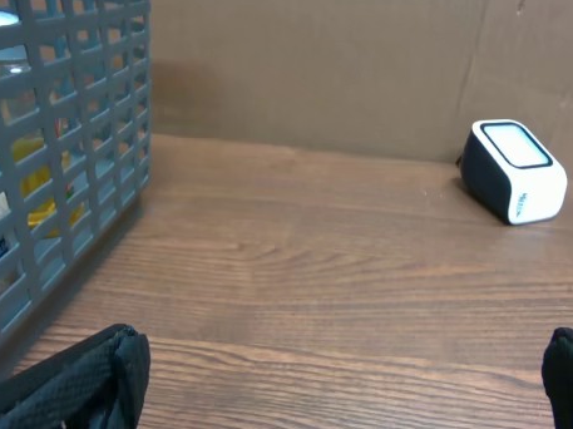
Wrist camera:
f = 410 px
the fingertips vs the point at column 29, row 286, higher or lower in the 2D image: Lower.
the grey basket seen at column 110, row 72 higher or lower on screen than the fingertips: Higher.
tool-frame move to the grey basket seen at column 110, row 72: 16.7 centimeters left / 2.8 centimeters up / 24.1 centimeters forward.
